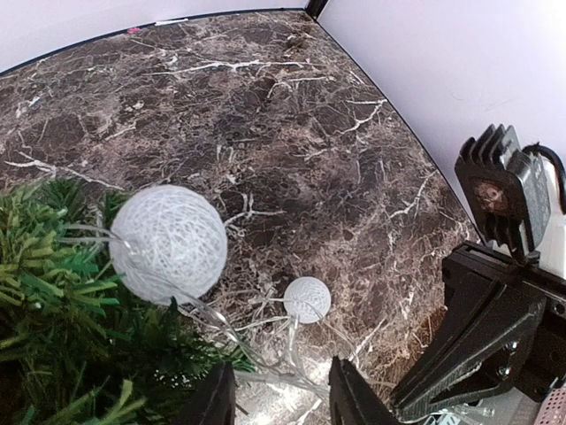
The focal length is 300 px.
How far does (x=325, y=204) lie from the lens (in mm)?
405

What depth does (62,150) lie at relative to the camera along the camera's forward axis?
0.301 metres

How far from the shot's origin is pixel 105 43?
379mm

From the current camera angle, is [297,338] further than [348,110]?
No

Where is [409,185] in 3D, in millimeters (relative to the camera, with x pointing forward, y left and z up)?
(486, -231, 48)

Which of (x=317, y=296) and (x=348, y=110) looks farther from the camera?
(x=348, y=110)

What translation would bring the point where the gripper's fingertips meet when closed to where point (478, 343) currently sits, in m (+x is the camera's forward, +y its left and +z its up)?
(0.016, -0.090, -0.005)

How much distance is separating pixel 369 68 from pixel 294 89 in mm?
287

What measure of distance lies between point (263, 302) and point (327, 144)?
254 mm

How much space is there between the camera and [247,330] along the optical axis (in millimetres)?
307

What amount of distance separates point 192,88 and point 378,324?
0.413m

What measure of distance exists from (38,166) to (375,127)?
52.5cm

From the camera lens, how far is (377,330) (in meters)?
0.361

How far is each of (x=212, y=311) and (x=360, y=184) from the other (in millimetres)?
280

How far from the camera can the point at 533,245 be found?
9.9 cm

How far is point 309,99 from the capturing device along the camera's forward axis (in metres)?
0.475

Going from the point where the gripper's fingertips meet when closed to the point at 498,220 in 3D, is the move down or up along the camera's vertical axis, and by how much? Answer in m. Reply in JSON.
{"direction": "up", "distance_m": 0.051}

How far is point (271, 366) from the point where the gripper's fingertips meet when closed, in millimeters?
237

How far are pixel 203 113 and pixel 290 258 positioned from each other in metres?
0.224

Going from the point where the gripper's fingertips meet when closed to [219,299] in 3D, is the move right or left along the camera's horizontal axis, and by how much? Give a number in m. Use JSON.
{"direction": "left", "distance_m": 0.062}

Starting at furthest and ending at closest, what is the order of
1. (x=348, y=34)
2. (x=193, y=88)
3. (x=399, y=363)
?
1. (x=348, y=34)
2. (x=193, y=88)
3. (x=399, y=363)

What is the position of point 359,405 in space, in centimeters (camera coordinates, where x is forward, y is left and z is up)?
(6.5, -2.2, -4.9)

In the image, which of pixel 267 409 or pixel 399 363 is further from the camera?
pixel 399 363

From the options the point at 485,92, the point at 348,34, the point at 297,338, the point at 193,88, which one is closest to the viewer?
the point at 297,338

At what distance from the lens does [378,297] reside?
380 millimetres

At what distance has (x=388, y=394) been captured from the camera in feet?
1.078

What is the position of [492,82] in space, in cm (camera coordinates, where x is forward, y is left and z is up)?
(43.0, -40.6, 24.4)
